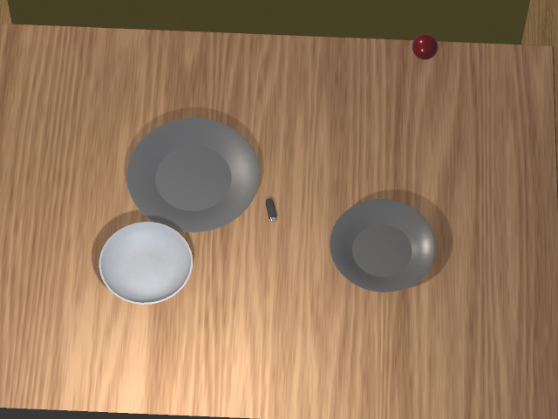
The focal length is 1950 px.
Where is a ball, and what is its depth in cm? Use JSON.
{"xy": [425, 46], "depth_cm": 321.4}
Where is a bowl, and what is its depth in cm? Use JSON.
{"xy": [146, 263], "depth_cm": 304.8}
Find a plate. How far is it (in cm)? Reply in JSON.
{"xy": [193, 175], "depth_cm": 312.9}
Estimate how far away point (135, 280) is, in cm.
303.3
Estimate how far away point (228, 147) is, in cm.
314.8
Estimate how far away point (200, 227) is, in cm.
306.9
